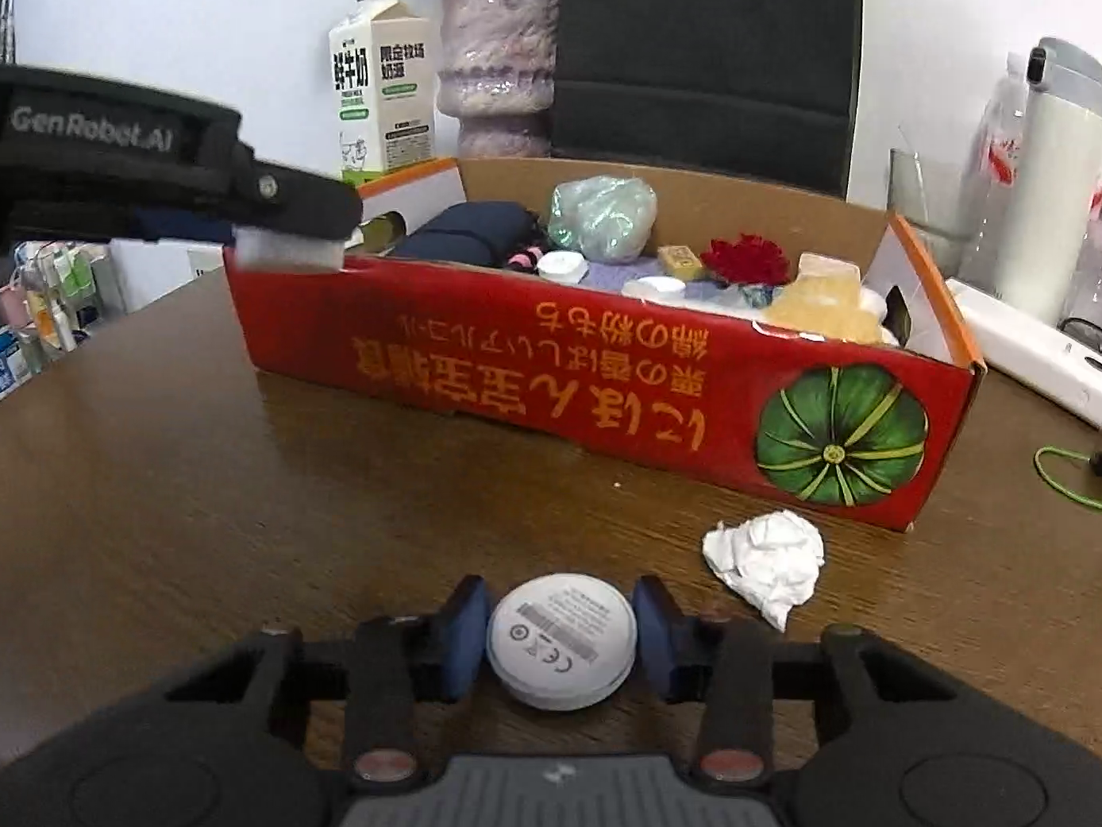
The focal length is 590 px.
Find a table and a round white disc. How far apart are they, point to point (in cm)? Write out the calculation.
Table: at (244, 515), depth ≈ 19.9 cm
Round white disc: at (561, 640), depth ≈ 12.5 cm
Difference in the image plane ≈ 12.1 cm
Depth difference = 19.9 - 12.5 = 7.4 cm
Straight-line distance = √(difference in the image plane² + depth difference²) = √(12.1² + 7.4²) = 14.2 cm
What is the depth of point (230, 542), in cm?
18.7
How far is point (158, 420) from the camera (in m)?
0.25
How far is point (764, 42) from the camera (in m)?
0.34
